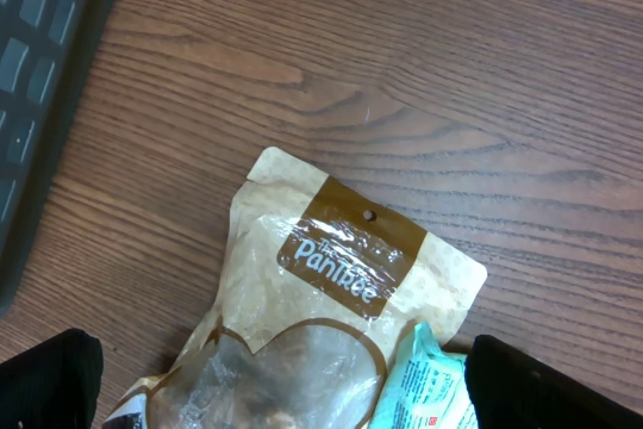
### Looking at the image, is the brown Panitee snack pouch situated on the gripper's left or right?
1. left
2. right
2

### Robot self-check: advance 0.09 metres in gripper direction; still short of the brown Panitee snack pouch?
1. Yes
2. No
1

